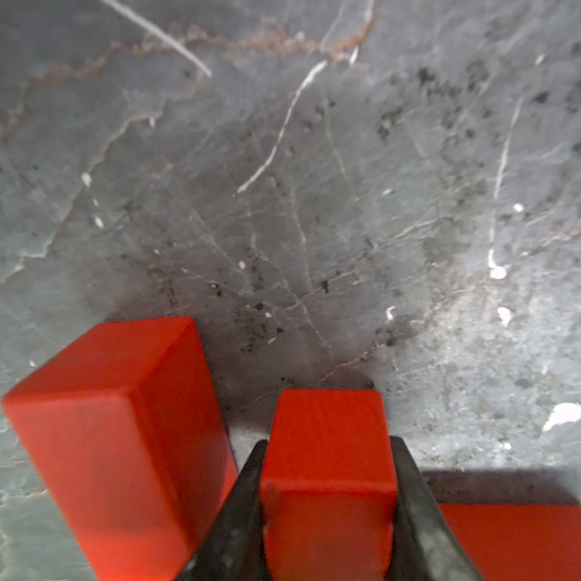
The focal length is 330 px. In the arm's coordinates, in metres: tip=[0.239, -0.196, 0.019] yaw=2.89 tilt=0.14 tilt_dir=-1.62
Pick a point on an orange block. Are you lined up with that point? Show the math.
Orange block: at (521, 543)
Going straight down, the gripper lands at: (329, 438)
Gap right in the image ≈ 0.059 m
Gap up in the image ≈ -0.025 m
Image right, in the arm's axes = (cos(yaw), sin(yaw)) = (cos(2.89), sin(2.89)) = (-0.969, 0.249)
Image up, in the arm's axes = (-sin(yaw), cos(yaw)) = (-0.249, -0.969)
Move = gap right × image right + gap up × image up = 0.059 × (-0.969, 0.249) + (-0.025) × (-0.249, -0.969) = (-0.051, 0.039) m
New position = tip + move = (0.239, -0.196) + (-0.051, 0.039) = (0.188, -0.157) m
Distance to move = √((-0.051)² + 0.039²) = 0.064 m
Lined up (within 0.02 m)? 0.064 ≥ 0.02, so no
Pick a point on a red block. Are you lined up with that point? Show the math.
Red block: at (114, 414)
Going straight down, the gripper lands at: (329, 438)
Gap right in the image ≈ -0.042 m
Gap up in the image ≈ 0.035 m
Image right, in the arm's axes = (cos(yaw), sin(yaw)) = (cos(2.89), sin(2.89)) = (-0.969, 0.249)
Image up, in the arm's axes = (-sin(yaw), cos(yaw)) = (-0.249, -0.969)
Move = gap right × image right + gap up × image up = -0.042 × (-0.969, 0.249) + 0.035 × (-0.249, -0.969) = (0.032, -0.044) m
New position = tip + move = (0.239, -0.196) + (0.032, -0.044) = (0.271, -0.240) m
Distance to move = √(0.032² + (-0.044)²) = 0.054 m
Lined up (within 0.02 m)? 0.054 ≥ 0.02, so no
